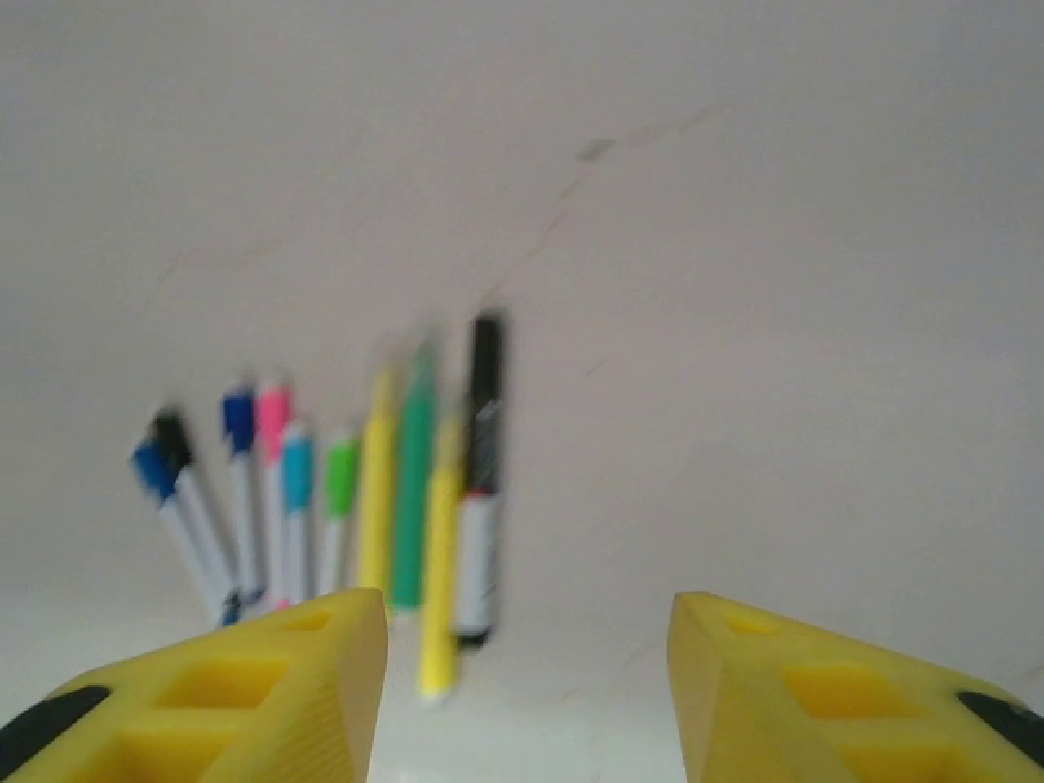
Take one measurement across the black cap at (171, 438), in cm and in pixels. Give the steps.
Physical size ≈ 3.2 cm
Opposite edges: (161, 410), (182, 467)
Size in the image = √((182 - 161)² + (467 - 410)²) = 61 px
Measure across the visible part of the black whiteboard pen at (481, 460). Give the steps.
Physical size ≈ 14.7 cm
Opposite edges: (473, 646), (489, 311)
Size in the image = √((489 - 473)² + (646 - 311)²) = 335 px
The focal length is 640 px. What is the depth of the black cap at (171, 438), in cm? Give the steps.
Depth = focal length · physical size / size in the image = 640 · 3.2 / 61 = 33.6 cm
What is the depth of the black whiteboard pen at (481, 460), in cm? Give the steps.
Depth = focal length · physical size / size in the image = 640 · 14.7 / 335 = 28.1 cm
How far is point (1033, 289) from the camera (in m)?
0.24
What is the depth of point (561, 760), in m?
0.27
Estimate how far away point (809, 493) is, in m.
0.25
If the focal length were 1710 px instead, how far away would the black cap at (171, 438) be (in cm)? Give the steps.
Depth = focal length · physical size / size in the image = 1710 · 3.2 / 61 = 89.7 cm
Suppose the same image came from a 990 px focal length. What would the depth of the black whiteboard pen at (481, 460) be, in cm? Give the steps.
Depth = focal length · physical size / size in the image = 990 · 14.7 / 335 = 43.4 cm
